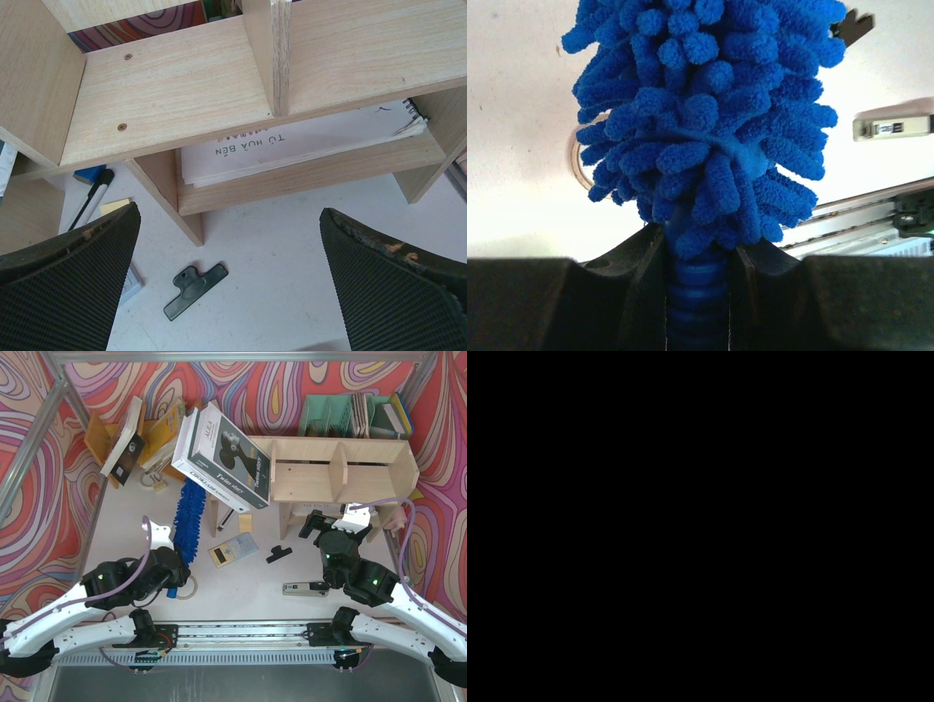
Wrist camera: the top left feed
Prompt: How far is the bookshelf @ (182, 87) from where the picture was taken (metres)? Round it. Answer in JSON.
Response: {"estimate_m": 0.26}

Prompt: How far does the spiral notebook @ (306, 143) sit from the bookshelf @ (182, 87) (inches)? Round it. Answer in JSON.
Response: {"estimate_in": 6}

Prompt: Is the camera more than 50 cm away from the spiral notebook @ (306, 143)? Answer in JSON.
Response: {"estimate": false}

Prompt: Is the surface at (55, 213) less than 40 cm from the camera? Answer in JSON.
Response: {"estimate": false}

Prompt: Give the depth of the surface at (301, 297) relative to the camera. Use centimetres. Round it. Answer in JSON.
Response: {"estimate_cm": 39}

